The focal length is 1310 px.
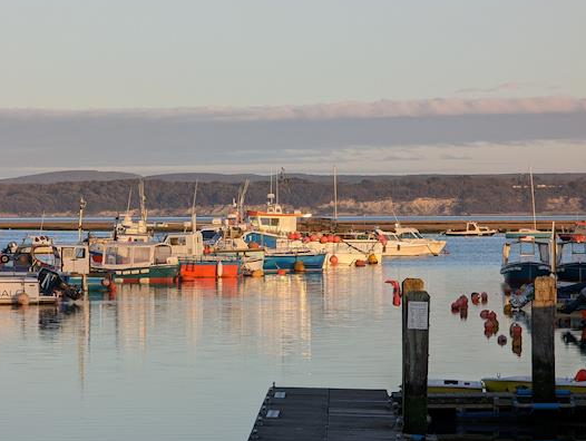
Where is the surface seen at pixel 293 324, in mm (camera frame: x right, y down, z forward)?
(18, 3381, 42427)

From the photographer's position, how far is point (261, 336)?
38392mm

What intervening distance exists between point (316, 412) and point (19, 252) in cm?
4375

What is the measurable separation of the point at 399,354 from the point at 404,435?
14.3m

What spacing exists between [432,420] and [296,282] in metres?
43.8

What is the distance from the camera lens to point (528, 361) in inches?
1304

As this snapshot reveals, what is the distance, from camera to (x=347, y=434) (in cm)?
1832

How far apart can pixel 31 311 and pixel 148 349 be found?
12970 millimetres

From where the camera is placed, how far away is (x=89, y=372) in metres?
30.2

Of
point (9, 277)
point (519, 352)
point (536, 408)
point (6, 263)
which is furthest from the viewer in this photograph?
point (6, 263)

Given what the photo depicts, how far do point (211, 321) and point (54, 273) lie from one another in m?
10.4

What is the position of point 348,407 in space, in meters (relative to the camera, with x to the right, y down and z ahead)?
(0.87, 2.93, 20.57)

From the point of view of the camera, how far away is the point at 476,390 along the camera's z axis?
2282 cm

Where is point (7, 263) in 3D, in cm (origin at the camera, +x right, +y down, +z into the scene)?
(-1291, 194, 5871)

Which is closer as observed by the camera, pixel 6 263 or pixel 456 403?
pixel 456 403

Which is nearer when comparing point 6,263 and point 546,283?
point 546,283

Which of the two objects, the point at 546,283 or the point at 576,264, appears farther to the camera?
the point at 576,264

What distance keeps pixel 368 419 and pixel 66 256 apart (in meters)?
42.7

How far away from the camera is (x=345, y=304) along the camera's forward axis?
5153 cm

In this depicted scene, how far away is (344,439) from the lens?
59.0ft

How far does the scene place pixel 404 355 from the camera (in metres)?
19.8

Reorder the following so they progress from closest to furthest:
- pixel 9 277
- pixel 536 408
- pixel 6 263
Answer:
pixel 536 408 < pixel 9 277 < pixel 6 263

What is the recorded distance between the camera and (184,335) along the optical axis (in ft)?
126
